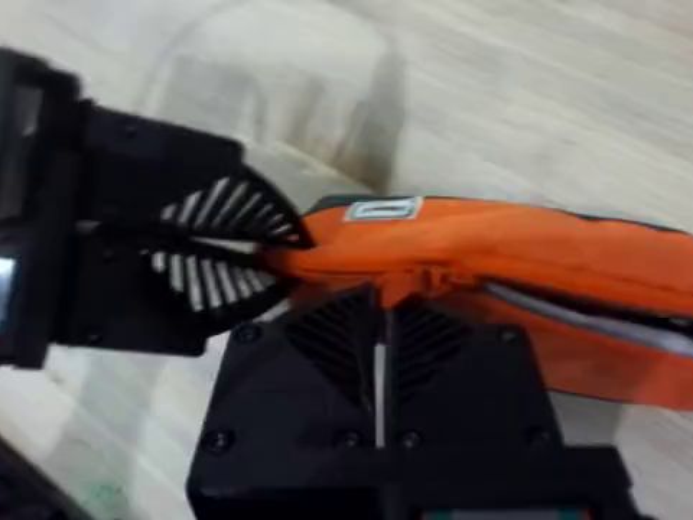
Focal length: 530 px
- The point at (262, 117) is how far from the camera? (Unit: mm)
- Around 341 mm.
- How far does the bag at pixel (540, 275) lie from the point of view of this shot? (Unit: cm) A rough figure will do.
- Around 19 cm.
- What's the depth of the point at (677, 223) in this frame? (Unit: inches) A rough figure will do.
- That's 10 in.
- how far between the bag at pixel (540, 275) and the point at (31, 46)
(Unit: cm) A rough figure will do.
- Best guess: 41 cm.
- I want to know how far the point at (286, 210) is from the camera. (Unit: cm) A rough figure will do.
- It's 23 cm away.
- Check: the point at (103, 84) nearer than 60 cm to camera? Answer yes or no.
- yes
